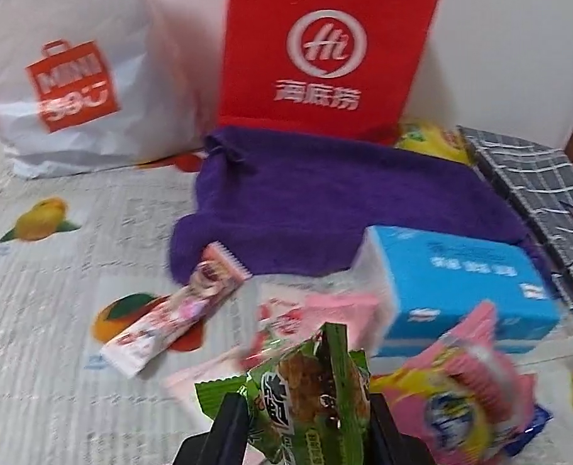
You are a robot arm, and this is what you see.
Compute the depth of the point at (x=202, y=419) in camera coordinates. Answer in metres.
approximately 0.204 m
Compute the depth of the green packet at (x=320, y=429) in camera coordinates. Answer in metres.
approximately 0.089 m
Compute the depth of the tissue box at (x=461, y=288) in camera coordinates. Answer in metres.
approximately 0.245 m
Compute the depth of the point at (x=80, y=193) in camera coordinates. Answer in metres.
approximately 0.368 m
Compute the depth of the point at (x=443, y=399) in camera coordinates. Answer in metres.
approximately 0.167 m
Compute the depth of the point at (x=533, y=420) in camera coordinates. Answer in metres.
approximately 0.205 m
